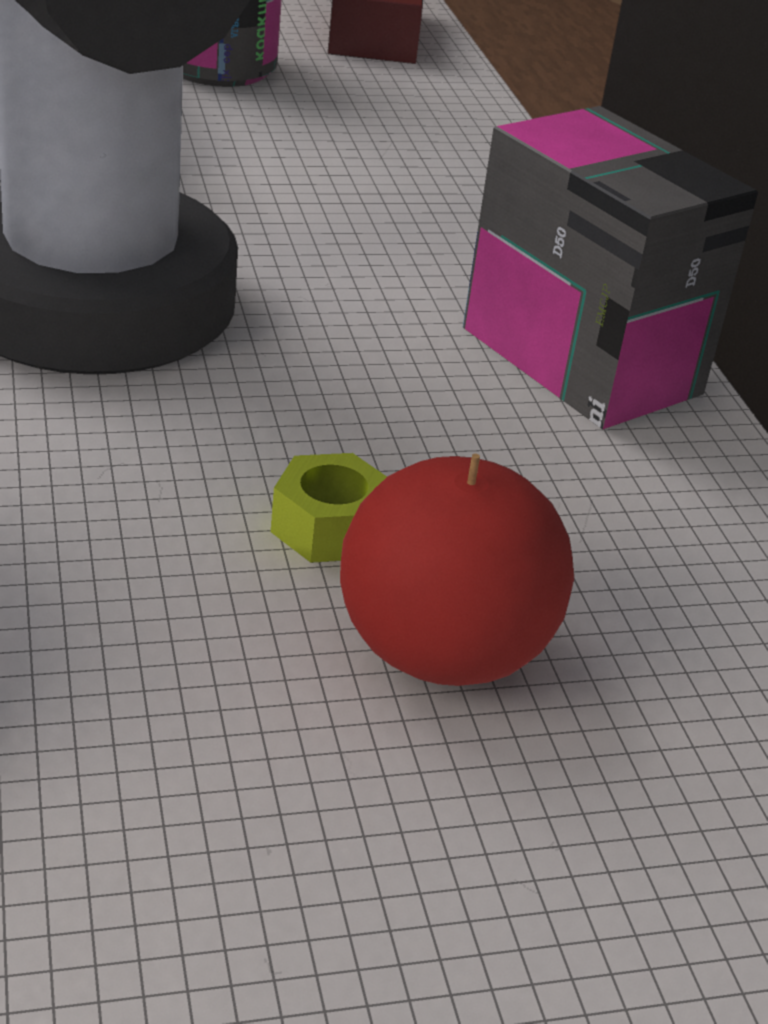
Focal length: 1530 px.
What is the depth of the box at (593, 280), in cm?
65.2
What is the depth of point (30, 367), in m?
0.631
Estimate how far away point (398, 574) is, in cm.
46.2
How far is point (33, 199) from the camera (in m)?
0.614
